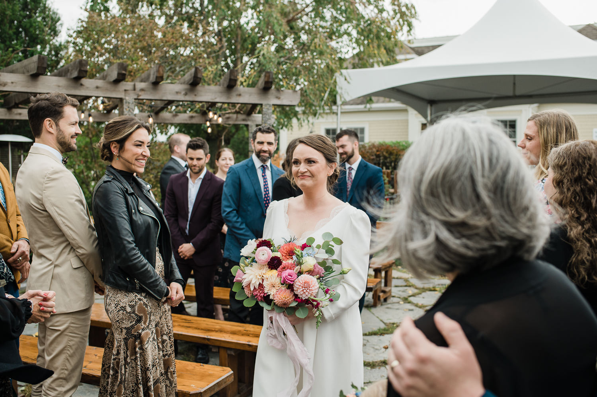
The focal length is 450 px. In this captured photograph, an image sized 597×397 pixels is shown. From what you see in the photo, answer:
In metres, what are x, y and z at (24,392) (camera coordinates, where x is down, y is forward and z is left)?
(1.64, 3.75, 2.31)

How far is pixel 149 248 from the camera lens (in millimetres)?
2830

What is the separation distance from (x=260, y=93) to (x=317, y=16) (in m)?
6.40

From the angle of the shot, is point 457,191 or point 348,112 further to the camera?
point 348,112

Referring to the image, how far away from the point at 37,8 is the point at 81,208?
1683cm

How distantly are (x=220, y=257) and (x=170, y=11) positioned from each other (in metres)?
12.0

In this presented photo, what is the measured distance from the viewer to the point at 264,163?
4922 millimetres

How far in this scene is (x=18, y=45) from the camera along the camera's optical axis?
15.0 metres

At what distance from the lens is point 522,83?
8539 millimetres

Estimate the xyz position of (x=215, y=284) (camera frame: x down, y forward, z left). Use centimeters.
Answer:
(116, 601, 113)

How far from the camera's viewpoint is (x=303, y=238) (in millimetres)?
2707

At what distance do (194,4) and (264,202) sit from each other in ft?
39.4

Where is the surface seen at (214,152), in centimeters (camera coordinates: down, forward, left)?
(-178, 1712, 324)

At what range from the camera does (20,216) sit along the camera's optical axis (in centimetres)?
355

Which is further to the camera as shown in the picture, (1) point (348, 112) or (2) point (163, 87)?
(1) point (348, 112)

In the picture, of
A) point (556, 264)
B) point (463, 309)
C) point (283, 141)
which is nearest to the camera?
point (463, 309)

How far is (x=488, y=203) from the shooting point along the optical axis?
3.33 ft

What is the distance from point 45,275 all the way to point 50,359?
1.68 ft

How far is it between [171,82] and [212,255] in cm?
835

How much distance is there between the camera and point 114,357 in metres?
2.68

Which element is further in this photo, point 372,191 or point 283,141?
point 283,141

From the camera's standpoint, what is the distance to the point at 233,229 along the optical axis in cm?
455

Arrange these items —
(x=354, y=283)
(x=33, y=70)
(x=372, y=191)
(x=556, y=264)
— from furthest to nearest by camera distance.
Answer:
(x=33, y=70), (x=372, y=191), (x=354, y=283), (x=556, y=264)
